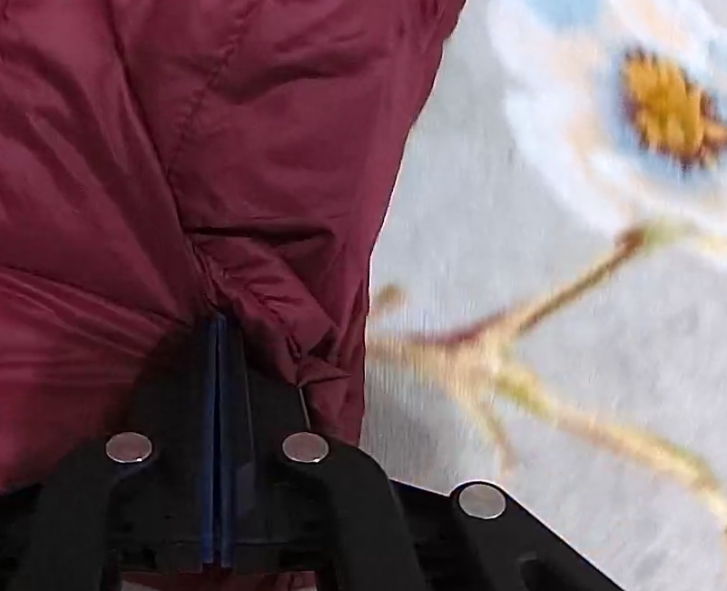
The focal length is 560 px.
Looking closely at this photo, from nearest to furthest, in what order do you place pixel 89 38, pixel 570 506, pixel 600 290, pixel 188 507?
1. pixel 188 507
2. pixel 89 38
3. pixel 570 506
4. pixel 600 290

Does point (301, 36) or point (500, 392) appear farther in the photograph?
point (500, 392)

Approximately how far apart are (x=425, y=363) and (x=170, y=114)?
0.084 m

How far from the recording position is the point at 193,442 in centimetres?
8.1

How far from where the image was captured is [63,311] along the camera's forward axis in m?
0.110

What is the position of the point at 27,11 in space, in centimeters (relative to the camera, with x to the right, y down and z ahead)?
(-7.0, -6.0, 9.2)

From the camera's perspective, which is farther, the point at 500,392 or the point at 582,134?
the point at 582,134

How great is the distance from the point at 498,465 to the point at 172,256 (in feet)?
0.296

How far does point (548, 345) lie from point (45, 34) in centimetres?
14.3

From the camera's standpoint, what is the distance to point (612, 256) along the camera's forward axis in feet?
0.507

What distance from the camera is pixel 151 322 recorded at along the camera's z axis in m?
0.115

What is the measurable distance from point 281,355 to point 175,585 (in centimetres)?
6.1

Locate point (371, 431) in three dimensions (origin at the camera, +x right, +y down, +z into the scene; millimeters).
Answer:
(3, 32, 130)

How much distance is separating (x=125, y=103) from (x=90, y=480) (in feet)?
0.251

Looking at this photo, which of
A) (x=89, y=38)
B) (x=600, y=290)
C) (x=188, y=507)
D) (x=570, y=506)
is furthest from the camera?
(x=600, y=290)

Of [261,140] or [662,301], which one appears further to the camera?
[662,301]

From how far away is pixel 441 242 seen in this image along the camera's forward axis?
15.1 centimetres

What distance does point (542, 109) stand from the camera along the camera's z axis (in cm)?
16.7

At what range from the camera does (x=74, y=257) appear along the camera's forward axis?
0.351ft

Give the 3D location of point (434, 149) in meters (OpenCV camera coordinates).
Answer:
(0.022, -0.042, 0.160)

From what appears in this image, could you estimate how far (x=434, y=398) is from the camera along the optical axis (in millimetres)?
135

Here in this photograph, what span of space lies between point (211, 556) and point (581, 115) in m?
0.163

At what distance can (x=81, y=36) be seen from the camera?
0.096 meters
